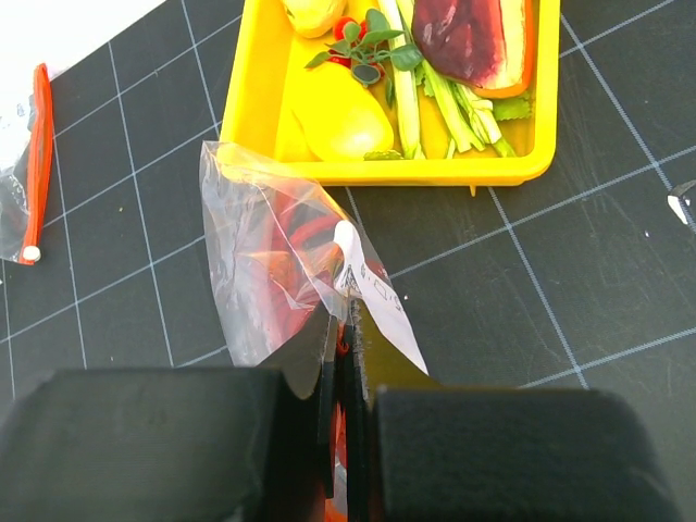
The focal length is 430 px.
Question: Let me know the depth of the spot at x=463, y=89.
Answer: ~31.2 cm.

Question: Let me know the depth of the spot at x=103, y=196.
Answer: ~46.2 cm.

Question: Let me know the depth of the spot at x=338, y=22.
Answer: ~37.2 cm.

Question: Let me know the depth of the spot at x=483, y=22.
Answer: ~28.2 cm.

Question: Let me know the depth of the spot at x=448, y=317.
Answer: ~31.7 cm.

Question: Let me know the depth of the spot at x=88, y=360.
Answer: ~42.5 cm.

